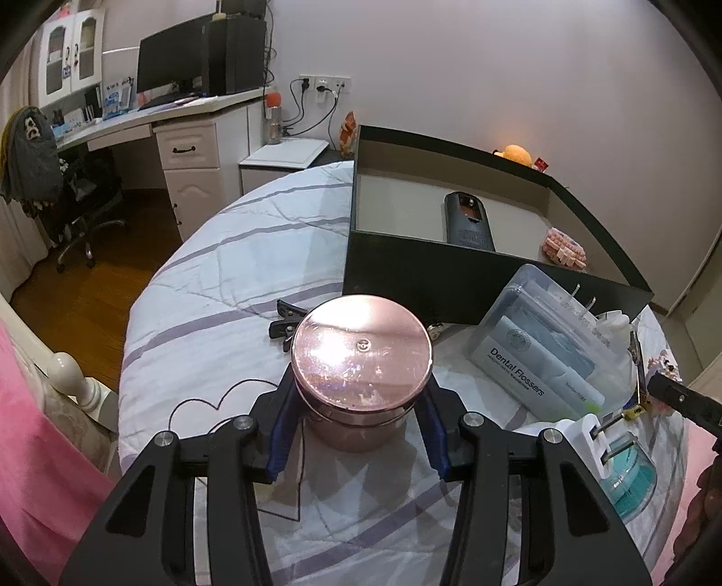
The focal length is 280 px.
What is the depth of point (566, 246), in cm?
21.3
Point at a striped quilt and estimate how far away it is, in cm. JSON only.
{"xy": [235, 280], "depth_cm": 16.3}
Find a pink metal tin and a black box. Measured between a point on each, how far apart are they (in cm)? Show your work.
Pink metal tin: at (361, 369), depth ≈ 8.3 cm
Black box: at (451, 283), depth ≈ 14.0 cm
Offset in the image plane ≈ 5.7 cm
Depth offset = 14.0 − 8.3 = 5.7 cm
Distance = √(offset in the image plane² + depth offset²) = √(5.7² + 5.7²) = 8.1 cm
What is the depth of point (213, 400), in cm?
11.0
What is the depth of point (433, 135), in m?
1.146
